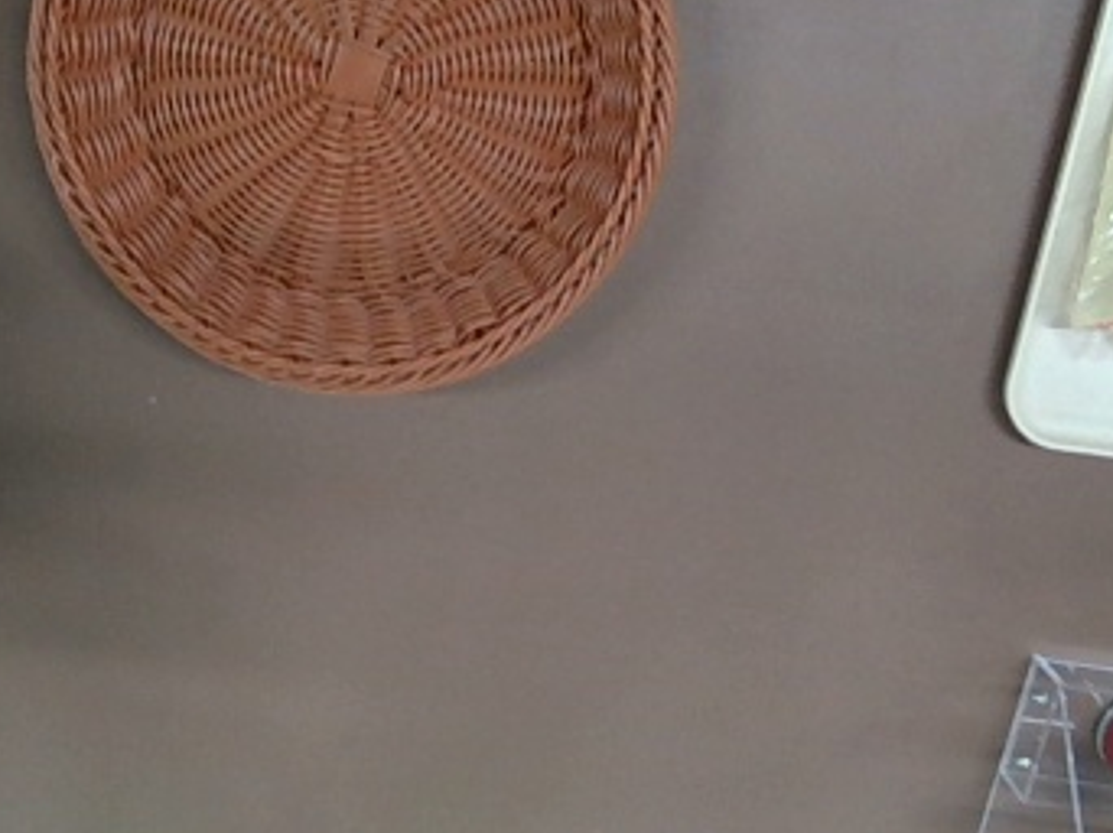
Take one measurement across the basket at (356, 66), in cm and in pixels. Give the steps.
Physical size ≈ 28.8 cm
Opposite edges: (30, 61), (672, 61)
Size in pixels = 672 - 30 = 642 px
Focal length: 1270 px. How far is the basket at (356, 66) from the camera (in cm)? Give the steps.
Depth = focal length · physical size / size in pixels = 1270 · 28.8 / 642 = 57.0 cm
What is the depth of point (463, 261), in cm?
62.7
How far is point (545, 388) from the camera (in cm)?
66.5
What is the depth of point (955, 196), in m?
0.64
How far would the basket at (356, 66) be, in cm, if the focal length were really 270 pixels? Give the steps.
Depth = focal length · physical size / size in pixels = 270 · 28.8 / 642 = 12.1 cm
